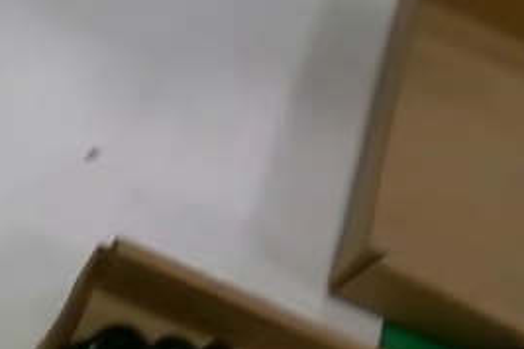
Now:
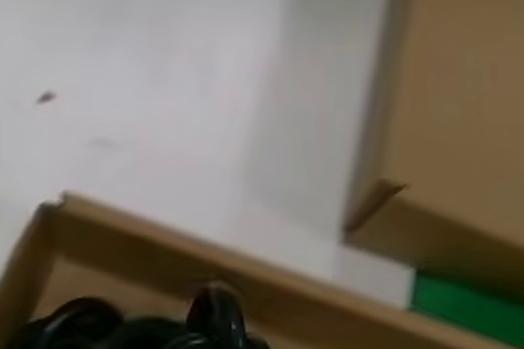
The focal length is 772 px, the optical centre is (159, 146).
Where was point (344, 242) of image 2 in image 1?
[331, 294]
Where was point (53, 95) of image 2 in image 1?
[98, 151]
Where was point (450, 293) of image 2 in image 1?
[411, 338]
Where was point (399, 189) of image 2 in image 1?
[381, 256]
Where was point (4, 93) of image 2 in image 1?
[56, 146]
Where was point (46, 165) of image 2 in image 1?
[89, 210]
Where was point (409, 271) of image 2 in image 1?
[379, 320]
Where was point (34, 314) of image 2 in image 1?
[74, 336]
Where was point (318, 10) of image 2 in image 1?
[315, 100]
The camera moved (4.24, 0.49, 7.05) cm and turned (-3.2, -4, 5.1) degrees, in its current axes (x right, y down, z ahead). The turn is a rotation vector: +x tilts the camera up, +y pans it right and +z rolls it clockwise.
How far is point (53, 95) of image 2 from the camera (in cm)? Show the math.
In image 1: (98, 151)
Lens distortion: small
Without the rotation = (98, 151) rotated by (3.2, 4, -5.1) degrees = (151, 111)
Shift in x = 151 − 53 = 98 px
Pixels from centre = 151 − 159 = -8 px
Depth = (focal length × move right − pixels from centre × move ahead) / shift = (772 × 4.24 − (-8) × 7.05) / 98 = (3273.28 − (-56.4)) / 98 = 3329.68 / 98 = 34.0 cm
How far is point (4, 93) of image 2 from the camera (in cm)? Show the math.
In image 1: (56, 146)
Lens distortion: small
Without the rotation = (56, 146) rotated by (3.2, 4, -5.1) degrees = (109, 110)
Shift in x = 109 − 4 = 105 px
Pixels from centre = 109 − 159 = -50 px
Depth = (focal length × move right − pixels from centre × move ahead) / shift = (772 × 4.24 − (-50) × 7.05) / 105 = (3273.28 − (-352.5)) / 105 = 3625.78 / 105 = 34.5 cm
